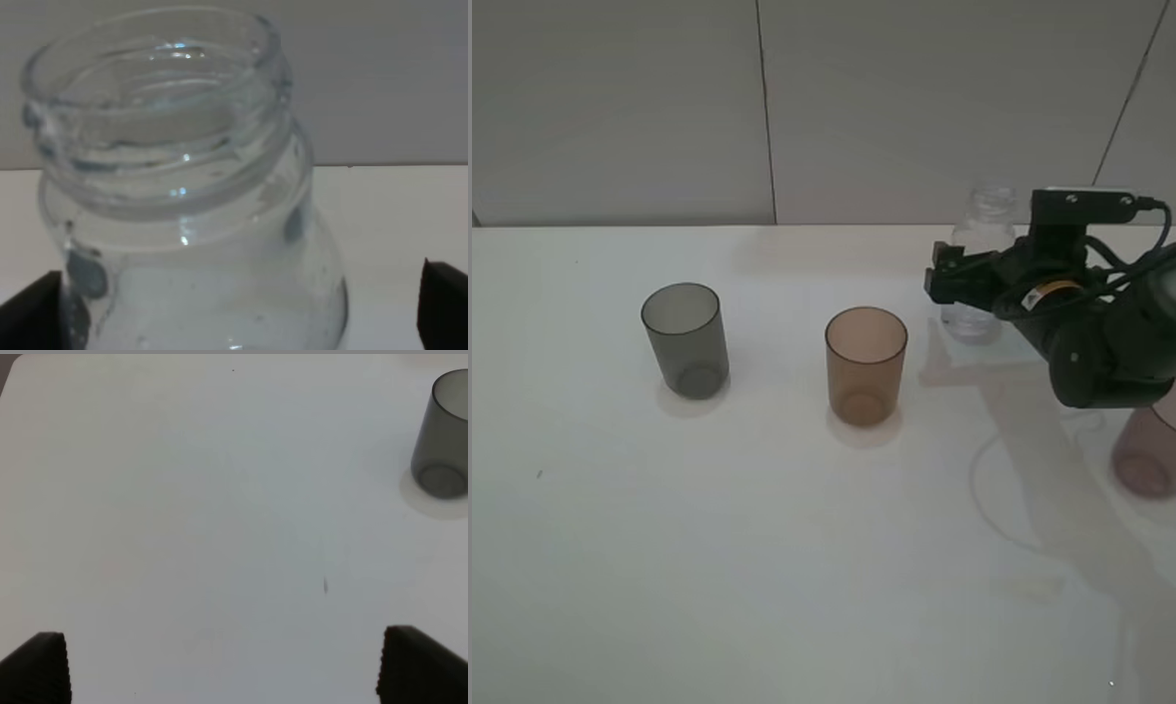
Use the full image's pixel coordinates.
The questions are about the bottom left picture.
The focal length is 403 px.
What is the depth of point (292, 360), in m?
0.614
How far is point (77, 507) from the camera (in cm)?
47.1
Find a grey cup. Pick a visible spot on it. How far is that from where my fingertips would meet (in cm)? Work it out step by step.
Where the fingertips would meet: pixel (224, 640), depth: about 11.7 cm
Grey cup: pixel (444, 436), depth: about 37.5 cm
Ahead = object depth - fingertip depth = 37.5 - 11.7 = 25.8 cm
Right of the fingertips: about 21.5 cm
Down from the fingertips: about -10.1 cm
Total distance = sqrt(ahead^2 + right^2 + down^2) = sqrt(25.8^2 + 21.5^2 + (-10.1)^2) = 35.1 cm
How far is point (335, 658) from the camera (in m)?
0.332
